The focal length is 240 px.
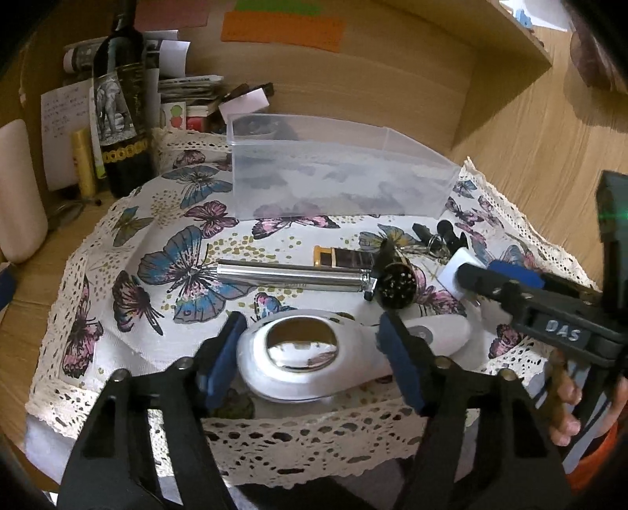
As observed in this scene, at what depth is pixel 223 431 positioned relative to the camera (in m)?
0.080

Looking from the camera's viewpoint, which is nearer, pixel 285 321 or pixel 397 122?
pixel 285 321

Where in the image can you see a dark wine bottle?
(122, 98)

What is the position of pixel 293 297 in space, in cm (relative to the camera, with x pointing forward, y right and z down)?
(15.3, -1.3, 2.8)

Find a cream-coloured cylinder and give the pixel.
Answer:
(18, 192)

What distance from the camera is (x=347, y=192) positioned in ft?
0.724

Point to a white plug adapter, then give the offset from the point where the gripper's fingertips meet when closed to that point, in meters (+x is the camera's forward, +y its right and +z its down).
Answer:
(455, 265), offset (0.037, 0.113, -0.026)

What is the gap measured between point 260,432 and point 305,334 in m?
0.051

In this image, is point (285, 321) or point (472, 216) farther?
point (472, 216)

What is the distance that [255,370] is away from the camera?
87 mm

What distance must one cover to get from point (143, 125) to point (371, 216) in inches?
11.36

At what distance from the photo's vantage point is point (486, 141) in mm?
361

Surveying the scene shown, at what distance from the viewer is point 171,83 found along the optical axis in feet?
0.695

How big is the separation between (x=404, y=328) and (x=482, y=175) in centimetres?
44.8

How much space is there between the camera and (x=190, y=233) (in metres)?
0.179

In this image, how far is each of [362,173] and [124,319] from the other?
21.8 centimetres

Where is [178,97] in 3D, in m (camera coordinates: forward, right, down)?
(0.225, -0.173, -0.201)

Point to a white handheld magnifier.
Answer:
[314,353]

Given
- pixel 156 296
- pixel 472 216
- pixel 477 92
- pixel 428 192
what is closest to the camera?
pixel 156 296

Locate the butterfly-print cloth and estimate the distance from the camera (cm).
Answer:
(157, 251), 15.8 cm

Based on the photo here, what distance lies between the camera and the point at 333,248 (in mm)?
184

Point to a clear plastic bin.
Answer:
[338, 173]

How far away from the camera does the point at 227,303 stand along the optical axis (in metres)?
0.140
